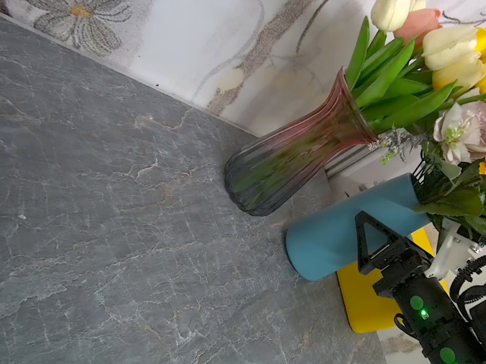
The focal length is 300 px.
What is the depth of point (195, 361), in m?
0.302
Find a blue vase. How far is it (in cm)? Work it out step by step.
Pixel: (325, 237)
Endpoints: (289, 259), (418, 200)
Apparent size = sqrt((418 - 289)**2 + (259 - 200)**2) = 142 px
Physical size ~ 20.6 cm
Distance from the camera = focal length * physical size / apparent size = 300 * 20.6 / 142 = 43.5 cm
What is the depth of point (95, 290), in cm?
25.7
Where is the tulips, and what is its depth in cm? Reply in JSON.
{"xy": [447, 43], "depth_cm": 26.8}
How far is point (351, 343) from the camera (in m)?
0.537
